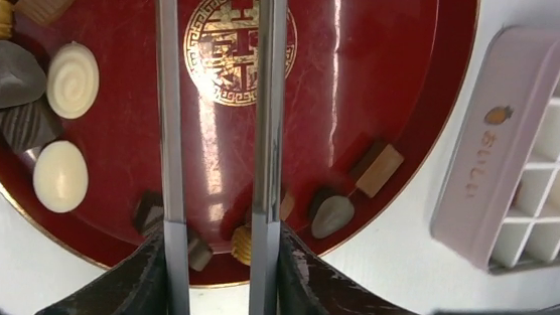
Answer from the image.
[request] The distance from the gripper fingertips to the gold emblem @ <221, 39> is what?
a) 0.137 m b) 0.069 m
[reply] a
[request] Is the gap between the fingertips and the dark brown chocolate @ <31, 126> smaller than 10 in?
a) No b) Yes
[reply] b
